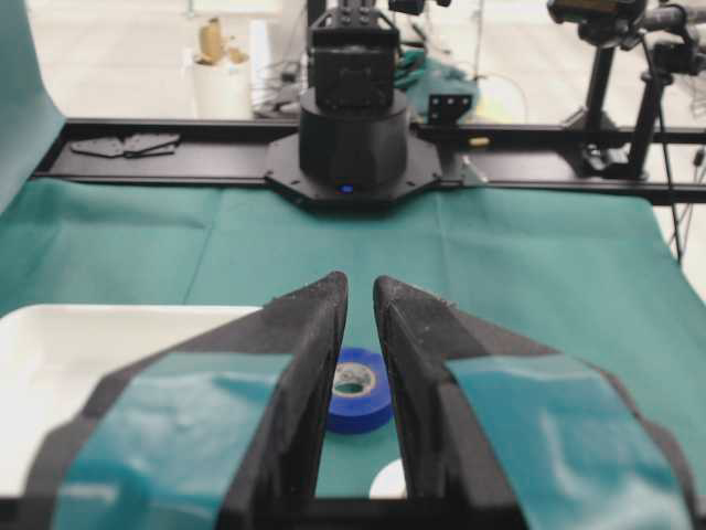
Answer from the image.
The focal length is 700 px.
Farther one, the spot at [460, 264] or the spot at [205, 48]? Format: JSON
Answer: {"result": "spot at [205, 48]"}
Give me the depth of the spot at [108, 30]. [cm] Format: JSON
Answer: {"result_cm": 405.1}
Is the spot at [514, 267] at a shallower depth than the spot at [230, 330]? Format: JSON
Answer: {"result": false}
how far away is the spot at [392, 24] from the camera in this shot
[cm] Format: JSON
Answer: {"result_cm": 74.0}
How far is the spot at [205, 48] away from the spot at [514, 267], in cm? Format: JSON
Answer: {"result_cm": 203.8}
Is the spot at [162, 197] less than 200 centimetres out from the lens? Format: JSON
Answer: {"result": true}
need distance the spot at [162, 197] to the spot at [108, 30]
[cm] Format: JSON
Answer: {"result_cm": 367.2}
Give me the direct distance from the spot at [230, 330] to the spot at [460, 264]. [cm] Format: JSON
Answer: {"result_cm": 60.3}
